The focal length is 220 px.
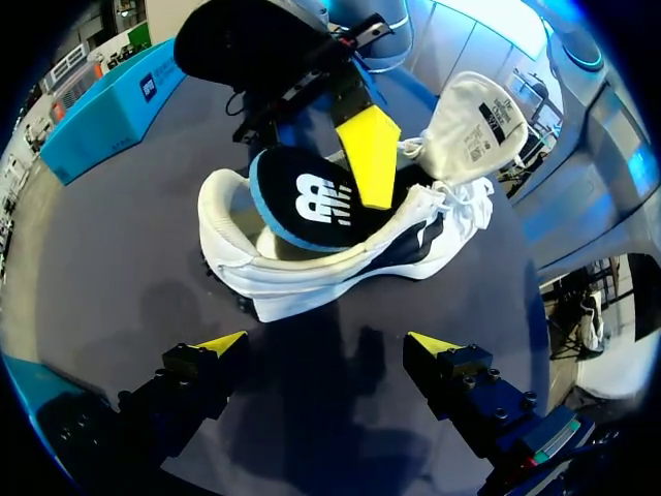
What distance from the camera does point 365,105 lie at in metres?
0.084

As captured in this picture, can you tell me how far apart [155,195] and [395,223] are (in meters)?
0.282

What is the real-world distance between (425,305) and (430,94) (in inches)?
20.28

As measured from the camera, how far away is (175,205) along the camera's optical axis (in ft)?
0.681

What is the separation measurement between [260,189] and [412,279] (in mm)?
178

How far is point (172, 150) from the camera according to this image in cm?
23.9

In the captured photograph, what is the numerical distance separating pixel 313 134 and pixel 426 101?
31.8cm

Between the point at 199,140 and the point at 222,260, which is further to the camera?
the point at 199,140

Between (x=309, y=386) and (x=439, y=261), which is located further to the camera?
(x=439, y=261)

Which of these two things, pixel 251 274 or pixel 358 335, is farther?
pixel 358 335

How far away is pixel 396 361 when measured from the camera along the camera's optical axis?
178 mm

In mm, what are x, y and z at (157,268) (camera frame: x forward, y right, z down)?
(179, -181, 16)

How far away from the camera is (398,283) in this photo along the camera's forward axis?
8.10 inches

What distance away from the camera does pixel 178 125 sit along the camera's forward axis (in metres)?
0.261

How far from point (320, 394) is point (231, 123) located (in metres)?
0.365

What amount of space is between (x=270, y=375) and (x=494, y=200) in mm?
394

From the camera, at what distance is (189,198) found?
212mm

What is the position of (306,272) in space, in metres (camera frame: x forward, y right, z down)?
(0.114, -0.012, 0.010)

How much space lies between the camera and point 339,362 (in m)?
0.173

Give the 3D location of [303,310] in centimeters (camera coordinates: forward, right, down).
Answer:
(18.1, -2.2, 4.9)

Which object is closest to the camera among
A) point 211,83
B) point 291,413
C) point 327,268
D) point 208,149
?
point 327,268

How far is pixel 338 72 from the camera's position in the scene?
0.092m

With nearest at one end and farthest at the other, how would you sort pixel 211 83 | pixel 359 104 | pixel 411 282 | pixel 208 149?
pixel 359 104, pixel 411 282, pixel 208 149, pixel 211 83
